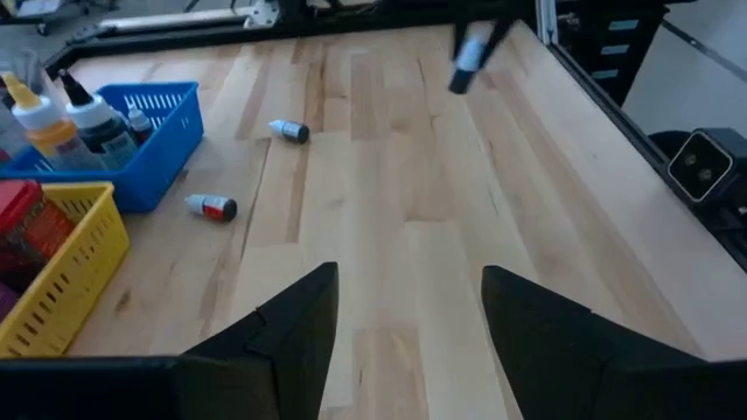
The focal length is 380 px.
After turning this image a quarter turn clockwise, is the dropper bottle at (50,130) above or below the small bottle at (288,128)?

above

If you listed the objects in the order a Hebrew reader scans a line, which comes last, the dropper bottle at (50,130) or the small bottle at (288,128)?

the dropper bottle

